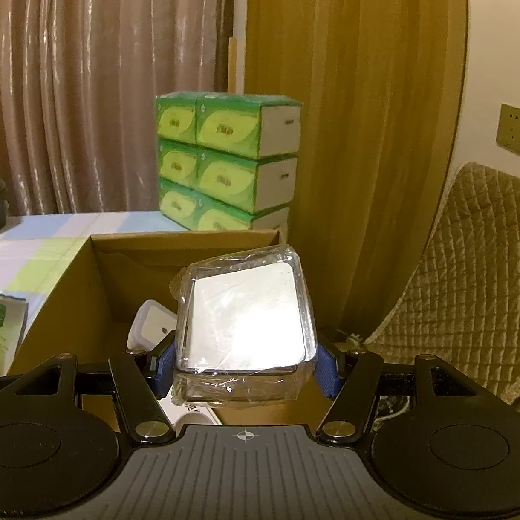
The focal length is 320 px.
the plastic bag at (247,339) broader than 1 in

Yes

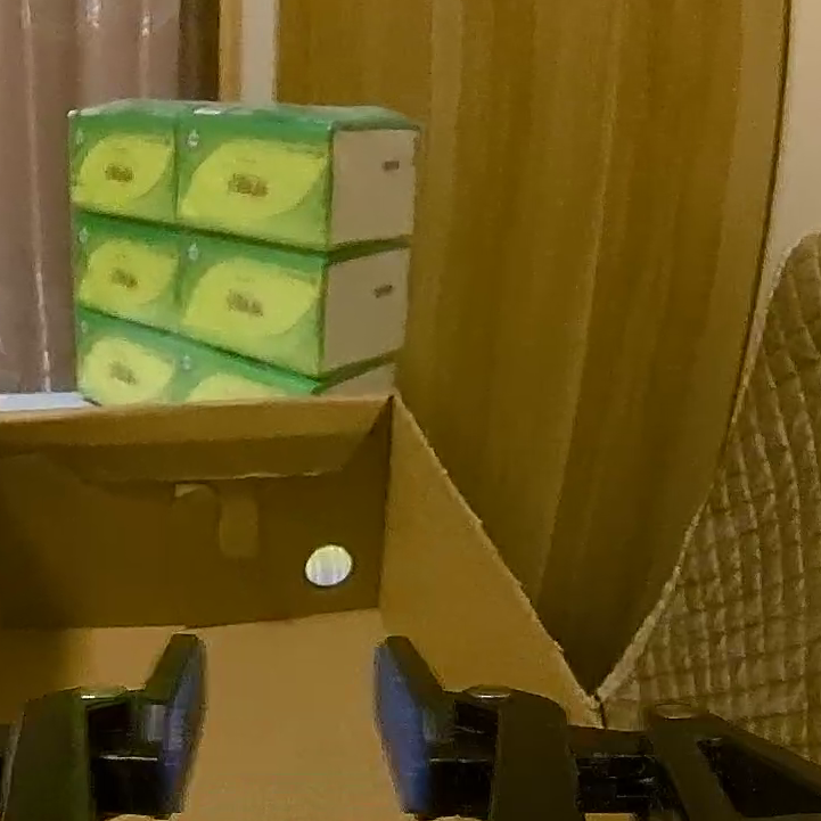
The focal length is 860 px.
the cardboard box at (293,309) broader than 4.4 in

No

